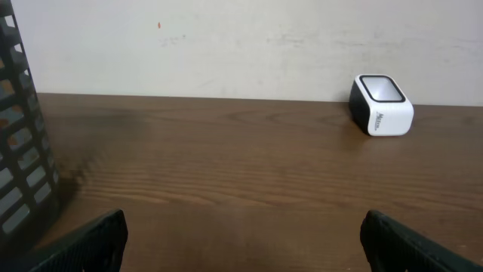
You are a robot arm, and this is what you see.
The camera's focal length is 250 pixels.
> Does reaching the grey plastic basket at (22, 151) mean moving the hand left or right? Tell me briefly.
For the grey plastic basket at (22, 151), it's left.
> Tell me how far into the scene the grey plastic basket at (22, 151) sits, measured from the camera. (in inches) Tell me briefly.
Estimated at 9.7 inches.
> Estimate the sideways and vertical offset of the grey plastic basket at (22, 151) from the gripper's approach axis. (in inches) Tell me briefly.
Move the gripper 8.8 inches left and 2.0 inches down.
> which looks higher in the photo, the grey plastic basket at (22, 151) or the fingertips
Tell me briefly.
In the photo, the grey plastic basket at (22, 151) appears higher than the fingertips.
